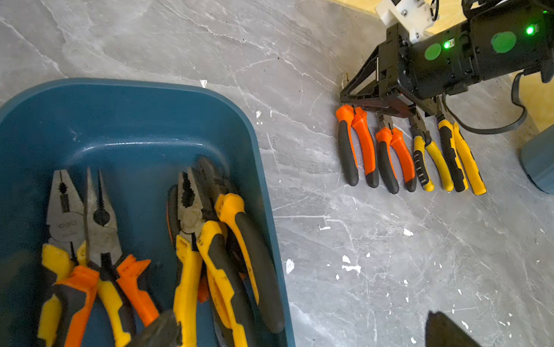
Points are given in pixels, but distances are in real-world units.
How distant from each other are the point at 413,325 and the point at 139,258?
27.8cm

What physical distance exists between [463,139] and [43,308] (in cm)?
52.2

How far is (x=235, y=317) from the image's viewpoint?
0.163 meters

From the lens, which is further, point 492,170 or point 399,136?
point 492,170

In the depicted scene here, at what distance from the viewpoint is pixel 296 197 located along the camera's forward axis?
0.280 m

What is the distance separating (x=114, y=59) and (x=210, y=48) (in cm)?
10.4

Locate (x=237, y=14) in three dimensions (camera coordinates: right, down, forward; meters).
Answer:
(-0.054, -0.209, 0.370)

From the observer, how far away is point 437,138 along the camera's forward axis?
1.320ft

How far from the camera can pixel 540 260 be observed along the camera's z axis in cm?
36.2

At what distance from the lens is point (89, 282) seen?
0.172m

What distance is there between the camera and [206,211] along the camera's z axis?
207 mm

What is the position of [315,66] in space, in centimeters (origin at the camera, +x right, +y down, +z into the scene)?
(5.9, -14.8, 37.8)

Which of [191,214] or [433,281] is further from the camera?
[433,281]

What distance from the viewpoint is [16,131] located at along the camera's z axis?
17.8 centimetres

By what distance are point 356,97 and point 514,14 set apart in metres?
0.163

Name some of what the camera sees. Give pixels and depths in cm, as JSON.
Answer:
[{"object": "boxed pliers", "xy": [189, 237], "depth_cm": 19.8}]

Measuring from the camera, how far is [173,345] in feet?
0.327

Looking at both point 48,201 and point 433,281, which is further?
point 433,281
